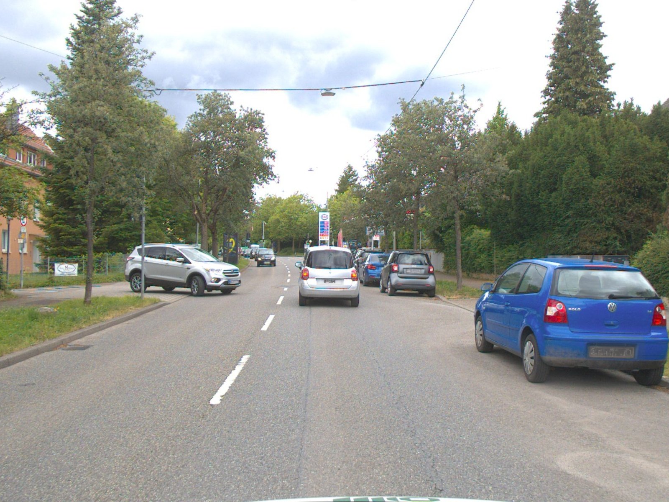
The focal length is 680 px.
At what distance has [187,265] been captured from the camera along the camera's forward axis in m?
23.4

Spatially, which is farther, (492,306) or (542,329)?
(492,306)

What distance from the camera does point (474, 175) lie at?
23.4 m

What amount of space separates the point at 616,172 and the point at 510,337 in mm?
15169

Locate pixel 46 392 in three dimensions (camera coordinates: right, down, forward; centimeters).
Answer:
(-320, 149, 759)

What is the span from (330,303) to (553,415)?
12842 mm

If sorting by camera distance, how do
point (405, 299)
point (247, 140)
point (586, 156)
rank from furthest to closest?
1. point (247, 140)
2. point (586, 156)
3. point (405, 299)

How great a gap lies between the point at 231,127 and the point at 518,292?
34.0 metres

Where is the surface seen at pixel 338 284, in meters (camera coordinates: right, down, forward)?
(0.10, 0.83, 17.43)

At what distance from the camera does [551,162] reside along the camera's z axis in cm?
2411

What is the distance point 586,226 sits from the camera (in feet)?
74.4

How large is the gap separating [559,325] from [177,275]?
17.8m

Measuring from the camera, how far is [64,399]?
23.4ft

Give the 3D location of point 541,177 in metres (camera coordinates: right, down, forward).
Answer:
(7.61, -2.58, 24.64)

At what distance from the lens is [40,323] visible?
501 inches

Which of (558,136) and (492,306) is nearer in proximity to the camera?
(492,306)

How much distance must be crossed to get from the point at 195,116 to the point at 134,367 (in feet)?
109

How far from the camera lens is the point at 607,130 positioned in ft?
81.2

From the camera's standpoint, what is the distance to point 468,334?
12539mm

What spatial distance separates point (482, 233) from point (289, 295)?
1405 cm

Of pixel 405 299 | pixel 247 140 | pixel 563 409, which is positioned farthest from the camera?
pixel 247 140

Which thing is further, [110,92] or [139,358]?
[110,92]

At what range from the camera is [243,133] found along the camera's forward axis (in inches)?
1581
